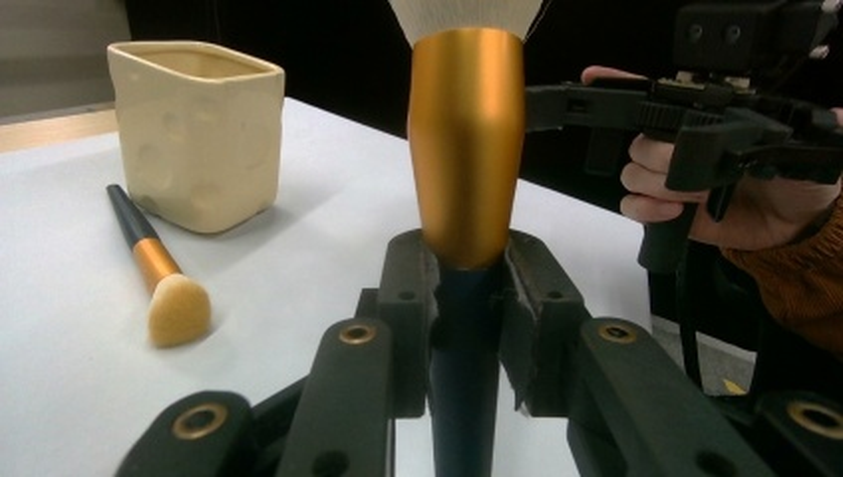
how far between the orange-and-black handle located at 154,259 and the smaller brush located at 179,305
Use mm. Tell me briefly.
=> The orange-and-black handle located at 154,259 and the smaller brush located at 179,305 are 47 millimeters apart.
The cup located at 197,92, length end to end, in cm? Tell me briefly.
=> Measured along its longest side, the cup located at 197,92 is about 13.5 centimeters.
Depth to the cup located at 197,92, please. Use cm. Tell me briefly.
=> The cup located at 197,92 is at a depth of 24.1 centimeters.
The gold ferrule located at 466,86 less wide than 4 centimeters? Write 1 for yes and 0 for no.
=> 1
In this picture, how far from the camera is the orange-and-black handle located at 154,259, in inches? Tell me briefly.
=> The orange-and-black handle located at 154,259 appears at a camera distance of 9.5 inches.
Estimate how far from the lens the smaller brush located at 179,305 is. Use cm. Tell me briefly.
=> The smaller brush located at 179,305 sits 21.3 centimeters from the camera.
